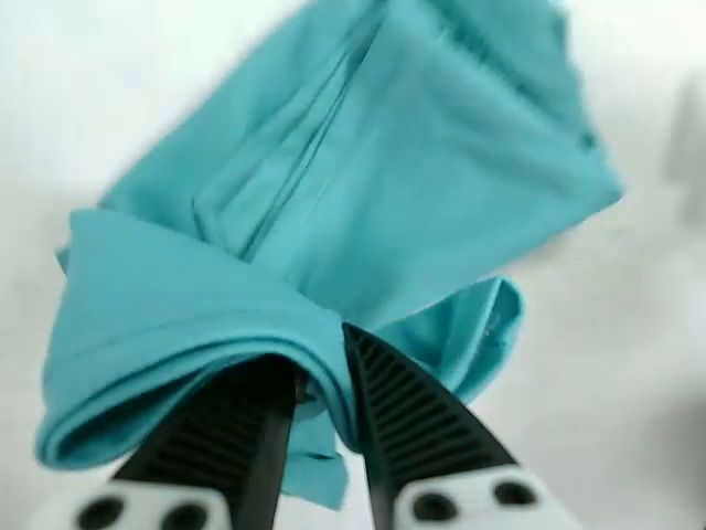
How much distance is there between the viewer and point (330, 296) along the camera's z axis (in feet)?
0.660

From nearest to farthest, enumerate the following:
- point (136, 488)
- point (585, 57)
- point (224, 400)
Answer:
point (136, 488) < point (224, 400) < point (585, 57)

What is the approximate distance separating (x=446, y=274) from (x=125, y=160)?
5.37 inches

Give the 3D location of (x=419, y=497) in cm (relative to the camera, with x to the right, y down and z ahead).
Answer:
(1.0, 3.5, 7.5)

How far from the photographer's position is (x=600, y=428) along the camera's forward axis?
229 millimetres

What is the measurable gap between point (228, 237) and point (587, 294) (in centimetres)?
15.2

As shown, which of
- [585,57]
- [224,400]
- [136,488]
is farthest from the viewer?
[585,57]

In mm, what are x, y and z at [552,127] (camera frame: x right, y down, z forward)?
(75, -51, 187)

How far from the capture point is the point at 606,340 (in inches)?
8.59

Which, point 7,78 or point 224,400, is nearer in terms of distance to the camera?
point 224,400

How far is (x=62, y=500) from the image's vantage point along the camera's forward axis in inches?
2.83

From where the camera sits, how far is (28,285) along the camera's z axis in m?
0.216

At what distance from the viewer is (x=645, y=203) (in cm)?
20.2

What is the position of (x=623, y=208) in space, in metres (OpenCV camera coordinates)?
(0.110, -0.023, 0.202)

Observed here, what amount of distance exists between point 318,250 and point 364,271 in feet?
0.068

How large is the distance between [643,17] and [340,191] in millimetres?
128

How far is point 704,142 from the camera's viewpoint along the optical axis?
7.66 inches

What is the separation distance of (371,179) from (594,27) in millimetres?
98

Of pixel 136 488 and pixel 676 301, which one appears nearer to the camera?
pixel 136 488

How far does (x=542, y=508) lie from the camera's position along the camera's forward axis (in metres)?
0.072

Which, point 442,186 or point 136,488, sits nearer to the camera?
point 136,488

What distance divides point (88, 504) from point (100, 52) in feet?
0.571

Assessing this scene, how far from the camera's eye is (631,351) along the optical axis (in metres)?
0.219
